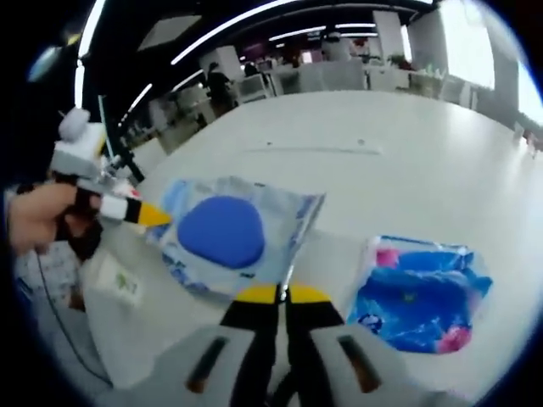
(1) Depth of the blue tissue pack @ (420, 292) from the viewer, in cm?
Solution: ~9 centimeters
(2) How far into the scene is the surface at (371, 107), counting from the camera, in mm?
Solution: ~438 millimeters
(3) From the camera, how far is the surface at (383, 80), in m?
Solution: ~1.77 meters
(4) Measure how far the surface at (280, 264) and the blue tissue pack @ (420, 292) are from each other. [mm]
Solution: ~116 millimeters
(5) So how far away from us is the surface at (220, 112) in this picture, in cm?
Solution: ~306 centimeters
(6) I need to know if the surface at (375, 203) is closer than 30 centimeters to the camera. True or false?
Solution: true
